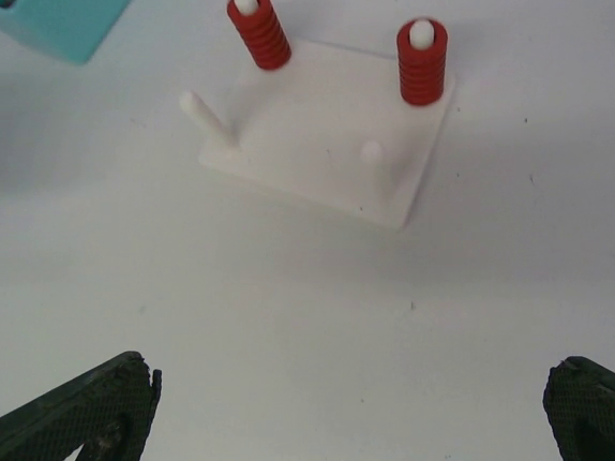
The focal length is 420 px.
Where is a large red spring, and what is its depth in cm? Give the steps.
Position in the image: (260, 30)
Opposite edges: (243, 39), (277, 21)
Size in pixels = √((277 - 243)² + (39 - 21)²) = 38 px
True size ≈ 2.8 cm
Distance = focal length · true size / size in pixels = 420 · 2.8 / 38 = 30.9 cm
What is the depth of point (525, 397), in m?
0.243
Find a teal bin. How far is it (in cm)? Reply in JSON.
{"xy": [60, 14], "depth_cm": 34.4}
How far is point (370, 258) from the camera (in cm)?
28.2
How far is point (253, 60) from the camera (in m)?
0.346
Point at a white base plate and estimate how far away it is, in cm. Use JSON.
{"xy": [303, 118], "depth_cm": 31.6}
